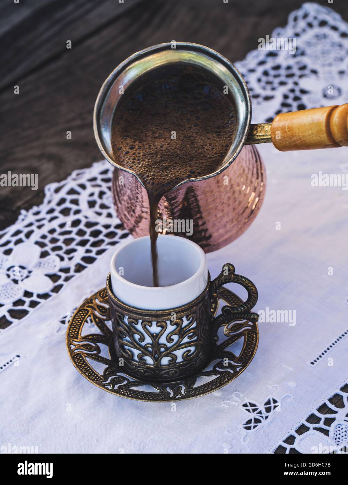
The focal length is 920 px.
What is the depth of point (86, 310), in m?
0.593
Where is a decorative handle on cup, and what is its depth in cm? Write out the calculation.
Location: (229, 308)
Endpoints: (231, 342), (232, 265)
Span in the image = sqrt((232 - 231)**2 + (342 - 265)**2) = 77 px
Actual span ~ 4.6 cm
Depth = focal length * actual span / span in the image = 920 * 4.6 / 77 = 55.0 cm
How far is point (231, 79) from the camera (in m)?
0.565
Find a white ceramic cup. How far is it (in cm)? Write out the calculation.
Location: (171, 273)
Endpoints: (111, 276), (207, 269)
Span in the image = sqrt((207 - 111)**2 + (276 - 269)**2) = 96 px
Actual span ~ 5.8 cm
Depth = focal length * actual span / span in the image = 920 * 5.8 / 96 = 55.6 cm
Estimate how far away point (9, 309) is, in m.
0.612
